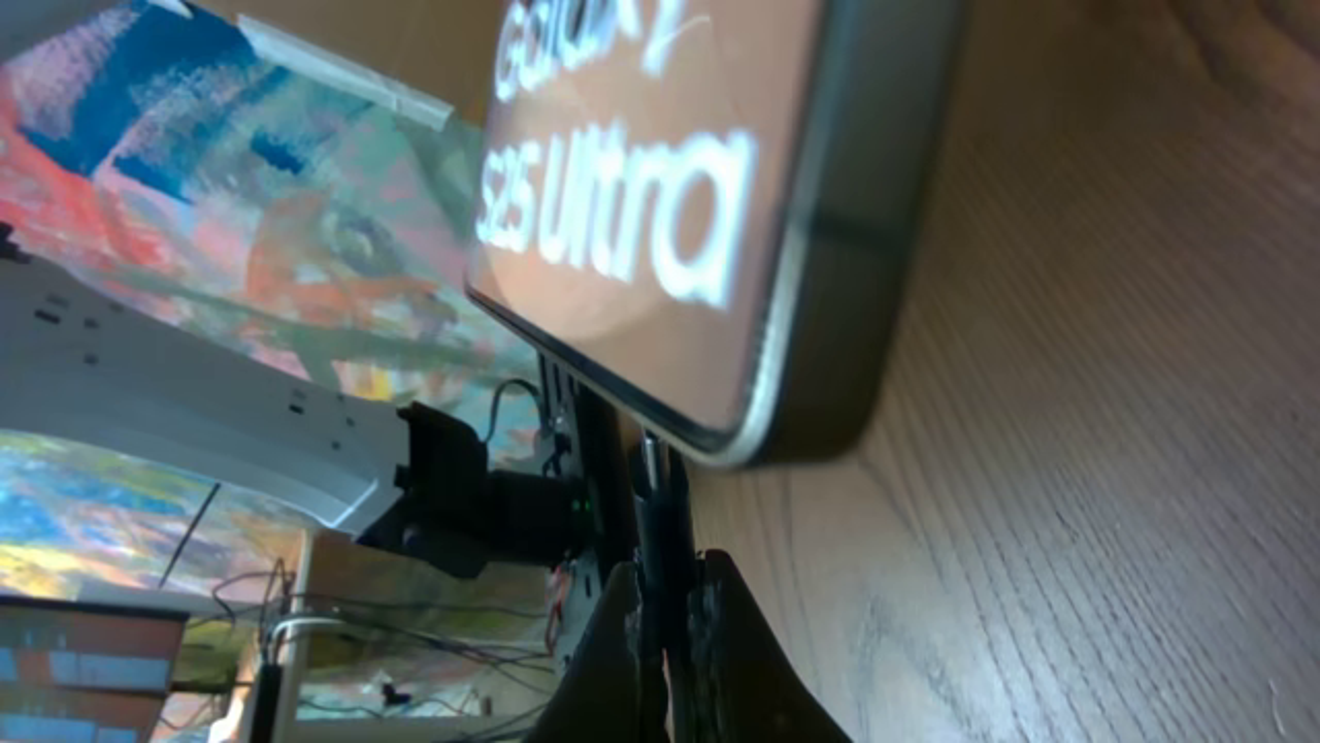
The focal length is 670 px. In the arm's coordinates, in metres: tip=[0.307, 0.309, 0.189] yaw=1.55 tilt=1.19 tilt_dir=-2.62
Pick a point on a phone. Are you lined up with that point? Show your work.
Phone: pixel (712, 124)
Going straight down, the gripper lands at: (1173, 675)
Offset right in the picture ≈ 0.058 m (measured parallel to the ground, though from here the point appears left of the landing spot)
Offset up in the picture ≈ 0.019 m
Picture right, in the arm's axes = (cos(yaw), sin(yaw)) = (cos(1.55), sin(1.55)) = (0.021, 1.000)
Picture up, in the arm's axes = (-sin(yaw), cos(yaw)) = (-1.000, 0.021)
Move = offset right · picture right + offset up · picture up = 0.058 · (0.021, 1.000) + 0.019 · (-1.000, 0.021) = (-0.018, 0.058) m
Target = tip + move = (0.307, 0.309) + (-0.018, 0.058) = (0.289, 0.367) m
Distance to move = √((-0.018)² + 0.058²) = 0.061 m
Lined up (within 0.02 m)? 0.061 ≥ 0.02, so no
